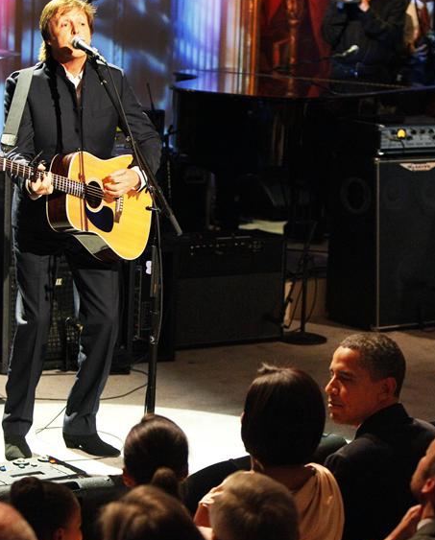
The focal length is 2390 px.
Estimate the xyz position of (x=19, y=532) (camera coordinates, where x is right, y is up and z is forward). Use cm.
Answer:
(-36, -48, 434)

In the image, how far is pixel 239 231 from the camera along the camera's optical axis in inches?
553

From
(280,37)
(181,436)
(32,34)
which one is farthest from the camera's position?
(280,37)

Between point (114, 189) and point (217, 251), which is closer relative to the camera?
point (114, 189)

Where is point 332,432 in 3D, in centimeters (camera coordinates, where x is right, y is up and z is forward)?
(53, -75, 1098)

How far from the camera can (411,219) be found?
14.6 m

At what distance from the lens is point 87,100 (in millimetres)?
9563

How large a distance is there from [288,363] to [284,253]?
127cm

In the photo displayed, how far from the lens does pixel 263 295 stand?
14.1 meters

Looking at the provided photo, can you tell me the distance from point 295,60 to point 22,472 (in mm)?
14366

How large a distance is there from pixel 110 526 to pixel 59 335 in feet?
27.7

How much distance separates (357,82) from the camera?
18793 millimetres

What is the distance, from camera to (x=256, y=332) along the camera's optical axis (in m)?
14.1

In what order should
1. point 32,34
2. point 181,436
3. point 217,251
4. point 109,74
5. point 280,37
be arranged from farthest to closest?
point 280,37
point 32,34
point 217,251
point 109,74
point 181,436

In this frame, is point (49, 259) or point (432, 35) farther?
point (432, 35)

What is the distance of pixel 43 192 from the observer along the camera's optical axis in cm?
895

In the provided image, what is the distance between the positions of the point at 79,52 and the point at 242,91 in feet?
24.8

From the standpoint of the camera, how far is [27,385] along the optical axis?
9675 millimetres

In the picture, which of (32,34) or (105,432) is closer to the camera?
(105,432)

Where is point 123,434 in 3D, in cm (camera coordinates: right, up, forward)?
(-42, -74, 1068)

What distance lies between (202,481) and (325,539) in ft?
4.36

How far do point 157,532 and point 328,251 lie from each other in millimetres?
11053

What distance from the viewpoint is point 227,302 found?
13.8m
